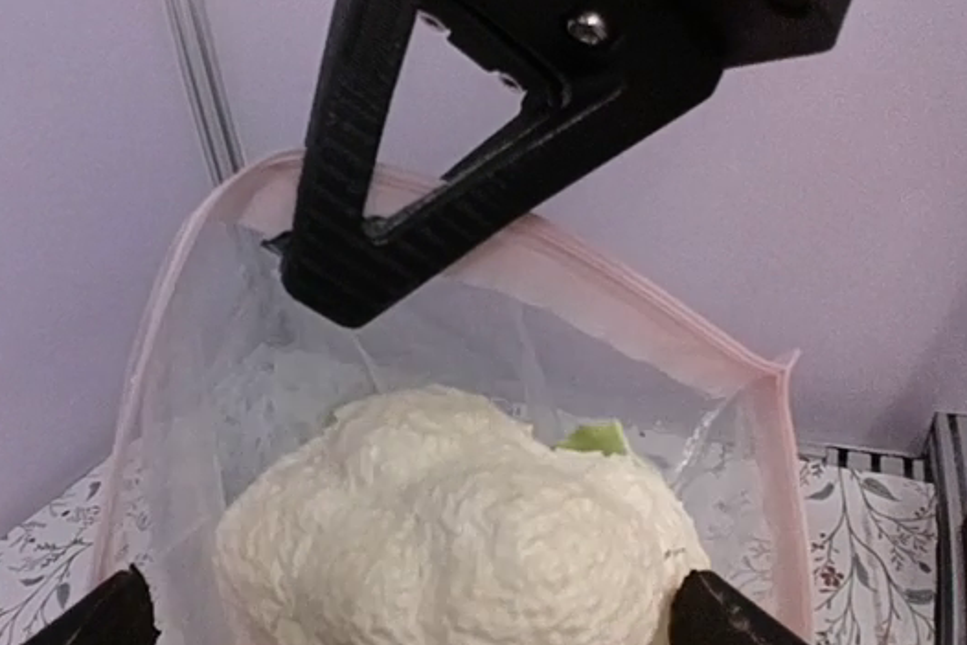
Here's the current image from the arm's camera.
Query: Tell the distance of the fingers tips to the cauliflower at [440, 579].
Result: Around 13 mm to the cauliflower at [440, 579].
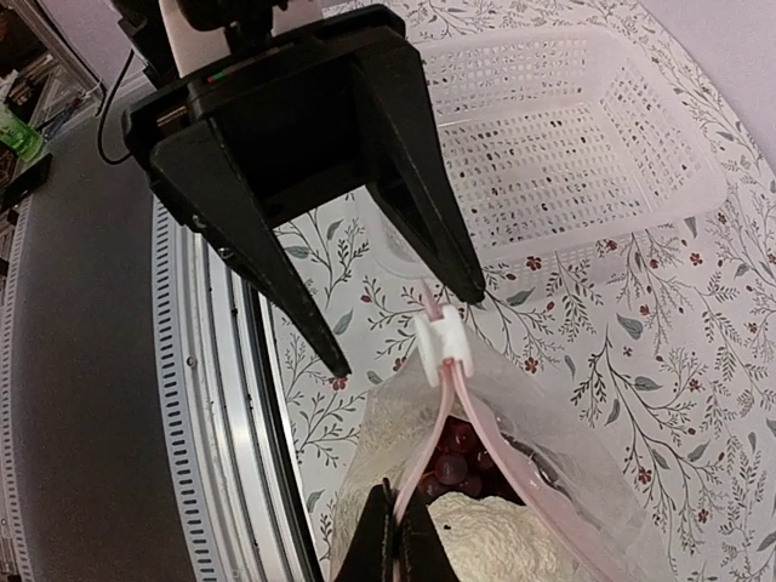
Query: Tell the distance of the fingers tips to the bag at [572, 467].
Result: Around 312 mm to the bag at [572, 467].
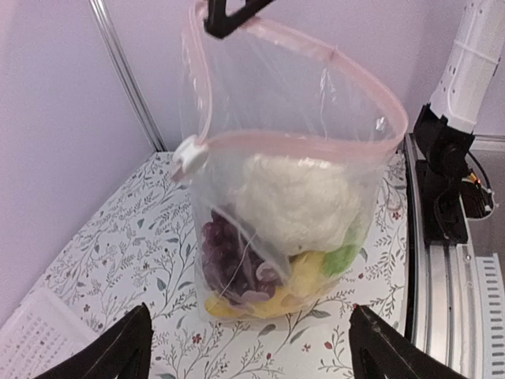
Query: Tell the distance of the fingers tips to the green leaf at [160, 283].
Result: Around 356 mm to the green leaf at [160, 283].
